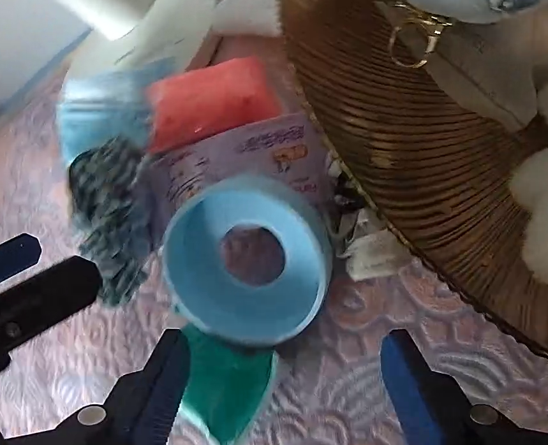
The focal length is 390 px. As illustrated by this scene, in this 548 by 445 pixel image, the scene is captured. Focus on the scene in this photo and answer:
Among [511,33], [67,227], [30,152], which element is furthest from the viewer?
[30,152]

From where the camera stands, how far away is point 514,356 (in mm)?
128

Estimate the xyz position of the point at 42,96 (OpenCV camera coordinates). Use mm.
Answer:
(-230, -126, 330)

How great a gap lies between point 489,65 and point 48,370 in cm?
34.5

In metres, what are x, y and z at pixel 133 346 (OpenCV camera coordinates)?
(-0.085, 0.075, 0.221)

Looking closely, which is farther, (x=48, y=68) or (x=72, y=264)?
(x=48, y=68)

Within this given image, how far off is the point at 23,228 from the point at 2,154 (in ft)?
0.375

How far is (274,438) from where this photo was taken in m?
0.171

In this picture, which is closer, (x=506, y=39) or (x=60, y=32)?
(x=506, y=39)

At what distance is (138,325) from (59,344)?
0.095m

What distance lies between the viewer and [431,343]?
0.479 ft

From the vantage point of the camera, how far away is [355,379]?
0.158 metres

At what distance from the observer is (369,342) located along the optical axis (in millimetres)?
158

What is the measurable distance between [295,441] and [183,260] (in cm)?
9.9

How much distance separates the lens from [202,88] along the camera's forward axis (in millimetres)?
183

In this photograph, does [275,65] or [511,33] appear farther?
[275,65]

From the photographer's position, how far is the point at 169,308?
212mm

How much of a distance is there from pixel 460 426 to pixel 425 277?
8.6cm

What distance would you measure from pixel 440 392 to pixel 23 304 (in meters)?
0.117

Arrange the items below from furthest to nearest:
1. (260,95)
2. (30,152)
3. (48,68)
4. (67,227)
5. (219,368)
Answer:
(48,68)
(30,152)
(67,227)
(260,95)
(219,368)

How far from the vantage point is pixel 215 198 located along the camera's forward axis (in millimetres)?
154

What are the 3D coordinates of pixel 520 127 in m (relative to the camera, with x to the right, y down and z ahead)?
(0.096, -0.038, 0.129)

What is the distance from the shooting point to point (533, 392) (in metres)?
0.121
